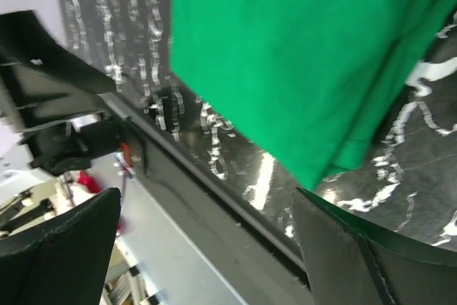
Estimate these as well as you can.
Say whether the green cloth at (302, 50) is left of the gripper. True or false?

False.

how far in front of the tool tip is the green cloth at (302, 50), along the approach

7.0 centimetres.

